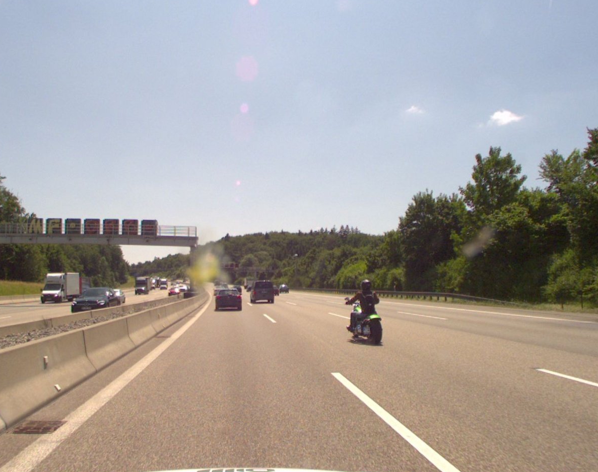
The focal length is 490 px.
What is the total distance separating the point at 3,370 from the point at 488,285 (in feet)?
149

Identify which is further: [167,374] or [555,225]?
[555,225]

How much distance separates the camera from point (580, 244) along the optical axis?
1541 inches

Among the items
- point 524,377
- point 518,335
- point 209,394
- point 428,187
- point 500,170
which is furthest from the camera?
point 428,187

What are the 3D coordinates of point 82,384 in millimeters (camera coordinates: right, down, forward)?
(-3442, 2315, 7147)

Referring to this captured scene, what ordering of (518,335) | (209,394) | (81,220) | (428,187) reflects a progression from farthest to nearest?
(428,187)
(81,220)
(518,335)
(209,394)

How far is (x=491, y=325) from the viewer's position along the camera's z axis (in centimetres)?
1786

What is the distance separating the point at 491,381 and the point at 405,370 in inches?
55.8

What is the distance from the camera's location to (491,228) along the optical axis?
45250mm

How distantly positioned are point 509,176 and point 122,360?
45599 millimetres

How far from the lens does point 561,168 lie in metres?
46.1

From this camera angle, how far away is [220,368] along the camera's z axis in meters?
8.73

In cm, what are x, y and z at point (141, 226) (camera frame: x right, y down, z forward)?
(-1579, -95, 4704)

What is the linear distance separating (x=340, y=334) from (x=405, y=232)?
50.6 meters

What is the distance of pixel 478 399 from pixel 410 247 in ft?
184

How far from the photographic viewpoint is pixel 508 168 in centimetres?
5073

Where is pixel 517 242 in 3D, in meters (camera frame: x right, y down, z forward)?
(17.19, 0.75, 42.80)

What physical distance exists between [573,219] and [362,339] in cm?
3556

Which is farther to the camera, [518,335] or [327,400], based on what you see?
[518,335]

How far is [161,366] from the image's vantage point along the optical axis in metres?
9.02

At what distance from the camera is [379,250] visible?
8164 centimetres

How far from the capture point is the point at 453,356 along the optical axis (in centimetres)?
1042

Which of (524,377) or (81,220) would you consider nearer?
(524,377)
